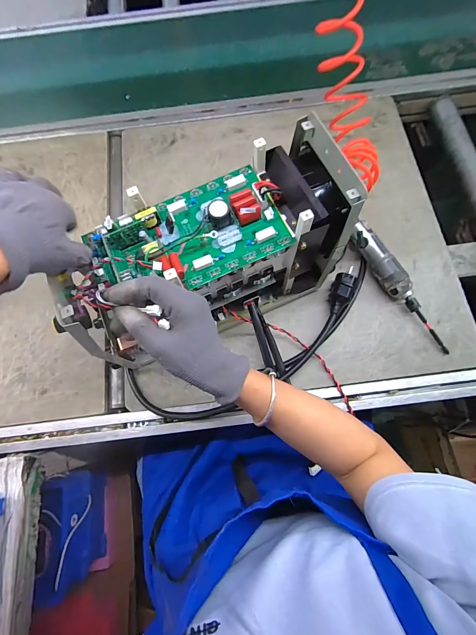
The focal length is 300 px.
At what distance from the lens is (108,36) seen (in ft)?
2.518

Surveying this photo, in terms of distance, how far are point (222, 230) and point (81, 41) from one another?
78.9cm

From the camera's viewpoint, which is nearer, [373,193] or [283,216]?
[283,216]

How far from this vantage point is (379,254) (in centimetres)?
50.9

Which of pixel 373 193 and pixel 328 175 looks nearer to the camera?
pixel 328 175

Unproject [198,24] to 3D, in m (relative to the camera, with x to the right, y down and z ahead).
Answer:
(-0.103, -0.766, 0.791)

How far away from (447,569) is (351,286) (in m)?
0.379

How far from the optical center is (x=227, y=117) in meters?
0.673

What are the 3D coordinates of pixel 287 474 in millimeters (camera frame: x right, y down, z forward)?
(77, 245, 472)

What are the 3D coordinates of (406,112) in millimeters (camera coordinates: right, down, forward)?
(415, -503, 745)

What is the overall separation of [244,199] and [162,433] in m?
0.375

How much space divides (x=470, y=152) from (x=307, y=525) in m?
0.748

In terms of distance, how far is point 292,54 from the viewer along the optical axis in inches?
27.61

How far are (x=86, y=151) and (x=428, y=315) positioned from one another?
756 mm

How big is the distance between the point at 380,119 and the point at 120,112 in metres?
0.577

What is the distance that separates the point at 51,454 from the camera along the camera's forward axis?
49.7 cm

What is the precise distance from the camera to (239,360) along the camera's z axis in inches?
12.29

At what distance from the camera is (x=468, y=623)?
0.170 metres

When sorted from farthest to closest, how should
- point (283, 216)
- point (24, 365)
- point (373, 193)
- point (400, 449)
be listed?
point (400, 449), point (373, 193), point (24, 365), point (283, 216)

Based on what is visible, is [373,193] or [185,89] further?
[185,89]

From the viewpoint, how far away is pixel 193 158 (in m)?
0.628

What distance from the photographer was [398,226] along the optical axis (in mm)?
570

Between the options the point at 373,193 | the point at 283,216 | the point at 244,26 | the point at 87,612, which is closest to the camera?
the point at 283,216
